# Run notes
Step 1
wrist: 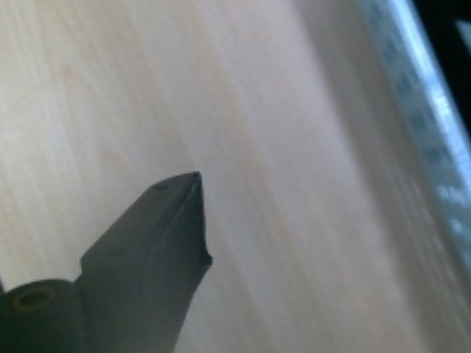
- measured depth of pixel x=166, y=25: 21.8 centimetres
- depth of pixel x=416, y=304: 19.6 centimetres
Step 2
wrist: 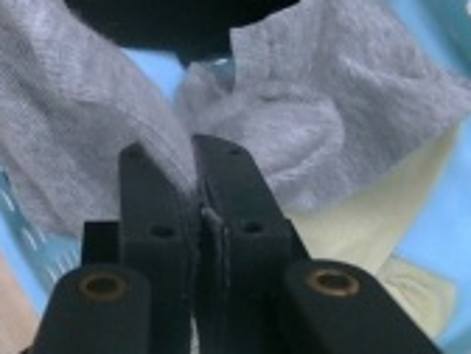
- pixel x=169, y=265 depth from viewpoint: 7.9 centimetres
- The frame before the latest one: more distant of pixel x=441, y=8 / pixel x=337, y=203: pixel x=337, y=203
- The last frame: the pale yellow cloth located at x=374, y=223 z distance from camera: 27.7 centimetres
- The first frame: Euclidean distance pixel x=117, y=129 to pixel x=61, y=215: 4.9 centimetres
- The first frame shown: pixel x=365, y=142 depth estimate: 20.0 centimetres
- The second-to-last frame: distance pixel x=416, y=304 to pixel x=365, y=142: 8.0 centimetres
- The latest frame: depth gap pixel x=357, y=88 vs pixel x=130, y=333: 16.7 centimetres
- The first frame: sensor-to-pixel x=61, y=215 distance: 22.8 centimetres
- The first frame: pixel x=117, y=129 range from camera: 22.2 centimetres
